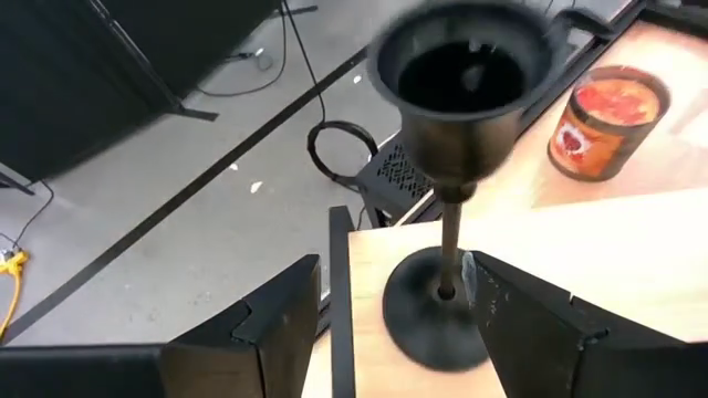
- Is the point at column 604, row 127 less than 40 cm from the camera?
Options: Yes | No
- Yes
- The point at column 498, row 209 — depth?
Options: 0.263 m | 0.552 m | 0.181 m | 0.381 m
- 0.381 m
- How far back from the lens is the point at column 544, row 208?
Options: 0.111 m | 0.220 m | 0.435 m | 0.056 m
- 0.220 m
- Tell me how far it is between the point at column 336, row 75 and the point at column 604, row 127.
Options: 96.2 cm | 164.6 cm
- 164.6 cm
